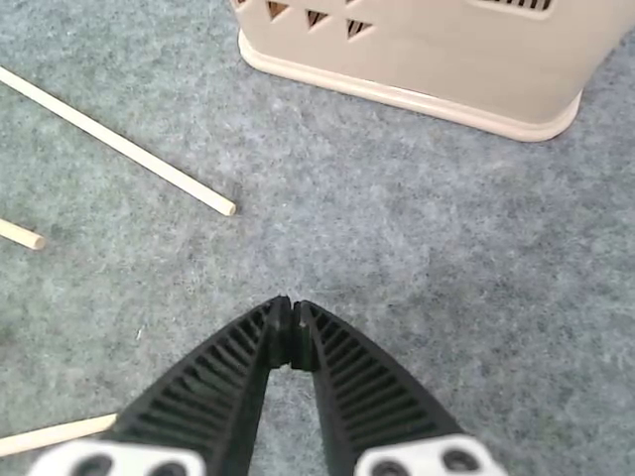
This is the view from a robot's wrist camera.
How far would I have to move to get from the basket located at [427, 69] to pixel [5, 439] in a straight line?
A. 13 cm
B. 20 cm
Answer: B. 20 cm
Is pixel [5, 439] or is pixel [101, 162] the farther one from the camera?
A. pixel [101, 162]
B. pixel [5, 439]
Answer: A. pixel [101, 162]
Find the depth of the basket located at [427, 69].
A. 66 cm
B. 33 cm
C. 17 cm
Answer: C. 17 cm
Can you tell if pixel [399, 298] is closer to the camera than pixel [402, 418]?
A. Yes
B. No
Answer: B. No
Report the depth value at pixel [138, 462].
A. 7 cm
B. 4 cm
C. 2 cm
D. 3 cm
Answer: A. 7 cm
